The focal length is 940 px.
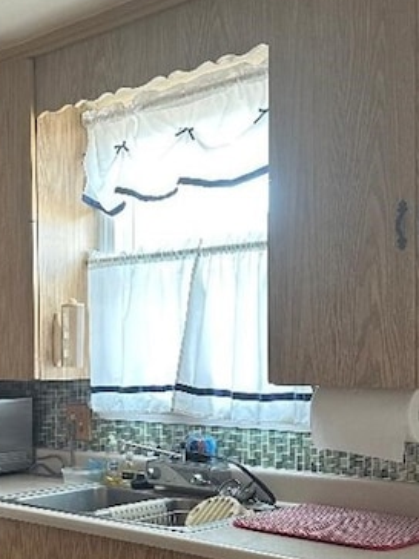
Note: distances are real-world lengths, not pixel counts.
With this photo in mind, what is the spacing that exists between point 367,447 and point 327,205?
585mm

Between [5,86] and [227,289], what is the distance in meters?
1.03

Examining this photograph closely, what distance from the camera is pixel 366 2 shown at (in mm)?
2253

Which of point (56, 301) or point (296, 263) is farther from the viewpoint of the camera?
point (56, 301)

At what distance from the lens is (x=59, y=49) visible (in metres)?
2.97

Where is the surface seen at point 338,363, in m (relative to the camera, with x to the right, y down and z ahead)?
(0.30, 0.20, 2.26)

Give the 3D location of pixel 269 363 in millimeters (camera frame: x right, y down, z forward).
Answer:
(149, 213, 2385)

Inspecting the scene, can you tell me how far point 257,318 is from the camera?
2.78 m

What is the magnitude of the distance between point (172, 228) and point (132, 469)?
0.78 metres

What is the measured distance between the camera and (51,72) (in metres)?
3.00

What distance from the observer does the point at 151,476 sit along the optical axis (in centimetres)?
284

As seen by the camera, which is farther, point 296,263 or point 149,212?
point 149,212

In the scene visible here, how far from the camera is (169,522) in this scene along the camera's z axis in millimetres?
2603

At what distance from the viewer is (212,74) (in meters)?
2.85

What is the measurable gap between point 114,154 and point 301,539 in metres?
1.50

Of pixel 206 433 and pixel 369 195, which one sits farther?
pixel 206 433

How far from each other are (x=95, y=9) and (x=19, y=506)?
1441 millimetres

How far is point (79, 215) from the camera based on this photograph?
3227 mm

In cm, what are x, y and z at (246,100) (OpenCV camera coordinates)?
(10, -51, 278)

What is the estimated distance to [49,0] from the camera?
269 centimetres

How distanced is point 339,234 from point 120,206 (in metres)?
1.07
